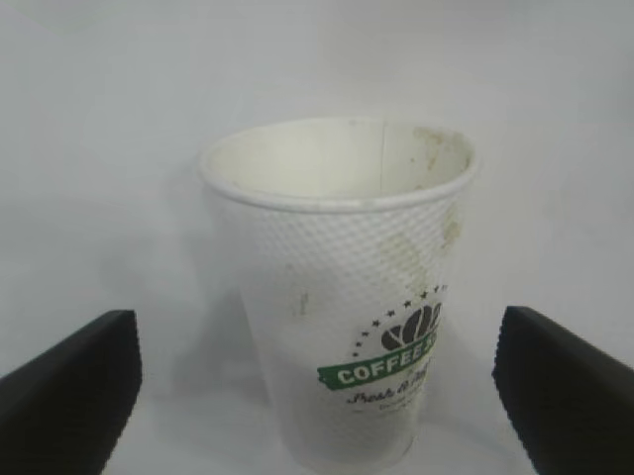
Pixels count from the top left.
So how far away from us is the cup near (342, 287) in this picture in centimeters?

The cup near (342, 287) sits about 13.4 centimetres away.

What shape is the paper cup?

It is a round, open-topped cup that narrows toward the bottom.

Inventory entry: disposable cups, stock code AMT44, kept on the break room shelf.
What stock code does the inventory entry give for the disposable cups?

The stock code is AMT44.

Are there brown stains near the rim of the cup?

Yes, there are.

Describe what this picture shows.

A white paper coffee cup with brown stains and a green printed banner stands on a pale surface, with dark gripper fingers on either side.

